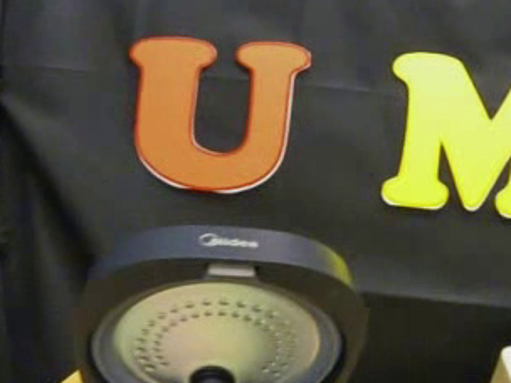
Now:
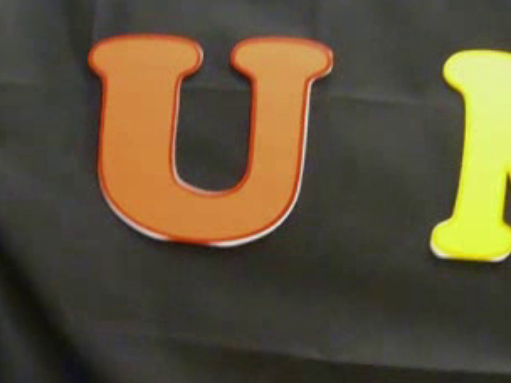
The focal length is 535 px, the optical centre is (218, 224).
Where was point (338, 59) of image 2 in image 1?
[315, 58]
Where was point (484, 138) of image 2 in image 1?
[423, 118]
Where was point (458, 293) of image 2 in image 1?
[404, 233]
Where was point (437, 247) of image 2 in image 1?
[387, 197]
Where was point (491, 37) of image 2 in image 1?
[433, 42]
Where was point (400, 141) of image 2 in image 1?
[361, 119]
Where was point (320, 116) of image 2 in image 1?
[301, 100]
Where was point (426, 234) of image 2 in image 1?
[378, 187]
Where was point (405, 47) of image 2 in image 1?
[366, 49]
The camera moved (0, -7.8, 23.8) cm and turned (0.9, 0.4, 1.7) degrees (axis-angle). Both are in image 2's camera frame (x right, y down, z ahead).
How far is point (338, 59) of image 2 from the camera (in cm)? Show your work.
Match in image 1: (315, 58)
Lens distortion: too large to triangulate
Estimated depth ≈ 63.6 cm
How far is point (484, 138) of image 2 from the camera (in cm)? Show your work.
Match in image 1: (423, 118)
Lens distortion: too large to triangulate
Estimated depth ≈ 61.2 cm
